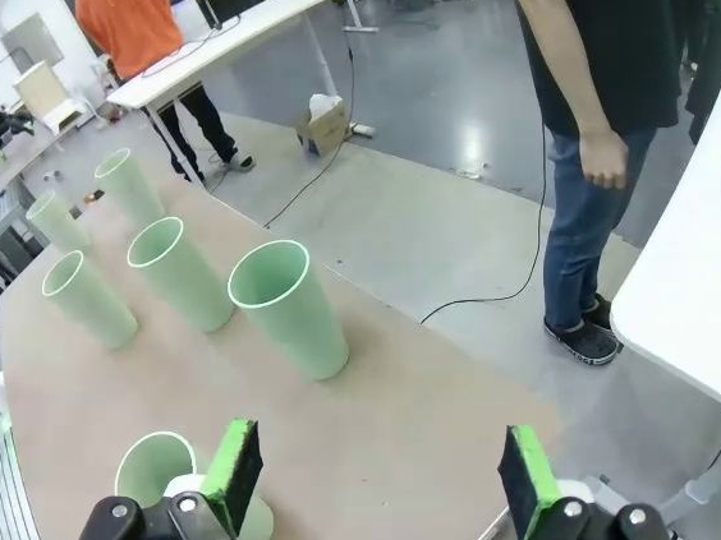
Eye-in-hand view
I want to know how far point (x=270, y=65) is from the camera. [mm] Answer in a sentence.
From the viewpoint of this photo, point (x=270, y=65) is 4276 millimetres away.

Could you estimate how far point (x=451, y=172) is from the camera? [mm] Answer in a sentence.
From the viewpoint of this photo, point (x=451, y=172) is 2282 millimetres away.

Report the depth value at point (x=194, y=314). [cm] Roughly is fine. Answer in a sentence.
Measured from the camera, point (x=194, y=314) is 62 centimetres away.

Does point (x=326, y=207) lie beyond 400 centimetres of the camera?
no

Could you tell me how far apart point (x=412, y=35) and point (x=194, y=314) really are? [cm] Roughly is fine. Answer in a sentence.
In the real scene, point (x=412, y=35) and point (x=194, y=314) are separated by 396 centimetres, point to point.

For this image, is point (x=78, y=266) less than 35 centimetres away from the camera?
no

